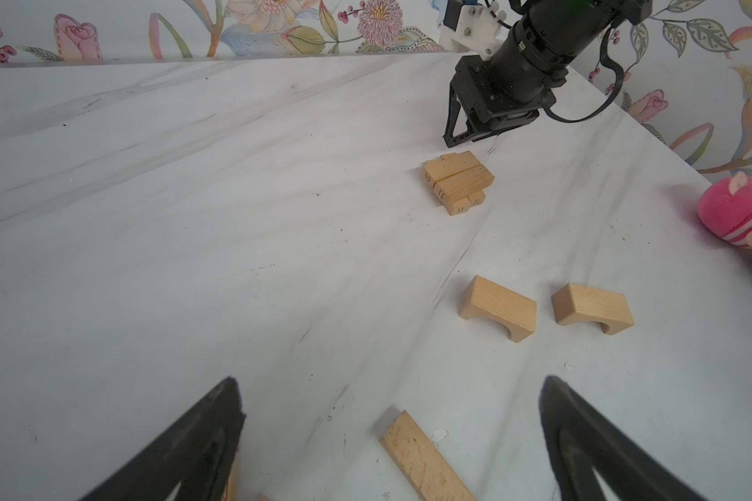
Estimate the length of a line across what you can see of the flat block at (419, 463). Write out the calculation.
Actual size ≈ 2.7 cm
Endpoints: (404, 476), (437, 450)
Apparent size = √((437 - 404)² + (476 - 450)²) = 42 px
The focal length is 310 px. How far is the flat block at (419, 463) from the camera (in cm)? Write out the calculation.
Distance from the camera = focal length · actual size / apparent size = 310 · 2.7 / 42 = 19.9 cm
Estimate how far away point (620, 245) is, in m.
0.380
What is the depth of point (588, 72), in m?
0.716
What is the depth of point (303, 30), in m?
0.527
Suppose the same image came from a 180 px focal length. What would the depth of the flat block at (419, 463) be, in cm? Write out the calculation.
Distance from the camera = focal length · actual size / apparent size = 180 · 2.7 / 42 = 11.6 cm
